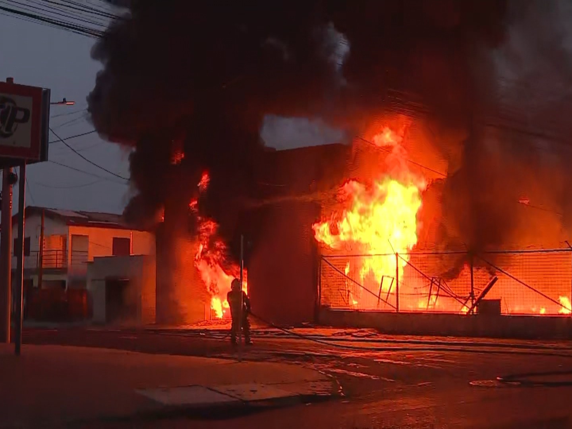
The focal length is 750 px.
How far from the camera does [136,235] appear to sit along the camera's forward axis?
43724 millimetres

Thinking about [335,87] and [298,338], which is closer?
[298,338]

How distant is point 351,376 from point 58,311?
24978mm

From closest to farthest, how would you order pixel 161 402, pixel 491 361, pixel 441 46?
pixel 161 402 → pixel 491 361 → pixel 441 46

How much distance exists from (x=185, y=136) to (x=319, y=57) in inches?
225

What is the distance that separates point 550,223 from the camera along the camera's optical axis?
95.4 ft

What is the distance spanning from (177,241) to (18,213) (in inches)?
507

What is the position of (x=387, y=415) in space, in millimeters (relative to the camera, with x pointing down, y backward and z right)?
(2407, -8975, 1207)

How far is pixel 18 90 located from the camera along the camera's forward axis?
12931 mm

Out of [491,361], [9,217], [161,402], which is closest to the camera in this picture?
[161,402]

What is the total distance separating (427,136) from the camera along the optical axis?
2569 cm

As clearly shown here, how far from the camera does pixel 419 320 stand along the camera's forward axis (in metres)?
22.3

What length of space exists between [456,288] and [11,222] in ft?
47.7

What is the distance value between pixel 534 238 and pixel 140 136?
1499 centimetres

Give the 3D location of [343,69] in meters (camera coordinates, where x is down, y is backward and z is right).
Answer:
(-4.61, -23.84, 1.84)

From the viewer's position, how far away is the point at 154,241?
105 feet

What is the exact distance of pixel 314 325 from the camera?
2523 cm

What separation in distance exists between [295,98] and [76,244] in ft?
68.0

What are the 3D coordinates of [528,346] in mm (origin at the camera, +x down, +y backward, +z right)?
(3016, -17257, 5541)

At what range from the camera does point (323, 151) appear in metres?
26.8

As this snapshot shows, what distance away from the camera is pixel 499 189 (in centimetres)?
2618

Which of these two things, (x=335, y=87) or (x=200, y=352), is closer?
(x=200, y=352)
